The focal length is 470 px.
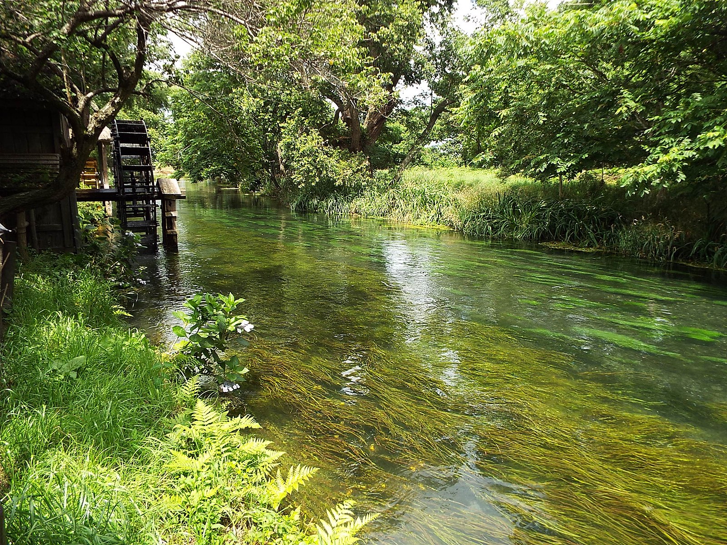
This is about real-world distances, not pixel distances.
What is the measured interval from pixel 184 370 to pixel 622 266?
10.2 meters

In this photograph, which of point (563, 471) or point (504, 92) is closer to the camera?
point (563, 471)

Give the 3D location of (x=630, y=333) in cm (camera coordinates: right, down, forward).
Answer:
(363, 82, 635)

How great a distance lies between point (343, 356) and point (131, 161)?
52.1 feet

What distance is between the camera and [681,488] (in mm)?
3146

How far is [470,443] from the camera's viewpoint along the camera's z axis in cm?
367

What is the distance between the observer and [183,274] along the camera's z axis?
9.22 metres

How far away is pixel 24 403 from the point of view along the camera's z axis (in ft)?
9.77

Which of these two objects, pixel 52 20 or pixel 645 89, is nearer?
pixel 52 20

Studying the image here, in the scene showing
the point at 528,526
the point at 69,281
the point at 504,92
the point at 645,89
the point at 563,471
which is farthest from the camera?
the point at 504,92

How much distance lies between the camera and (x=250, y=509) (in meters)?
2.55

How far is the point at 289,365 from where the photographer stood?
5020 mm

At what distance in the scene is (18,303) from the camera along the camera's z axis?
452 cm

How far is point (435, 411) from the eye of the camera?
414cm

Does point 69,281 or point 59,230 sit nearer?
point 69,281

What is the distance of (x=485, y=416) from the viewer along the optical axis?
408 cm

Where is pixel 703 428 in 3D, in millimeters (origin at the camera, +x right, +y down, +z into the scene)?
(2872, 1318, 3943)

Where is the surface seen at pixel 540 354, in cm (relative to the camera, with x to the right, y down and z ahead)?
(209, 97, 552)

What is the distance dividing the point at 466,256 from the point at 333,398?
27.7 feet

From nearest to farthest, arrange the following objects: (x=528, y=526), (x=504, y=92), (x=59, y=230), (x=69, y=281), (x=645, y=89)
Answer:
1. (x=528, y=526)
2. (x=69, y=281)
3. (x=59, y=230)
4. (x=645, y=89)
5. (x=504, y=92)

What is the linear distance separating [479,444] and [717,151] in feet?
24.8

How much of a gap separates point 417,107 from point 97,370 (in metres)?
27.5

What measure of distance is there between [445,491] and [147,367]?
99.5 inches
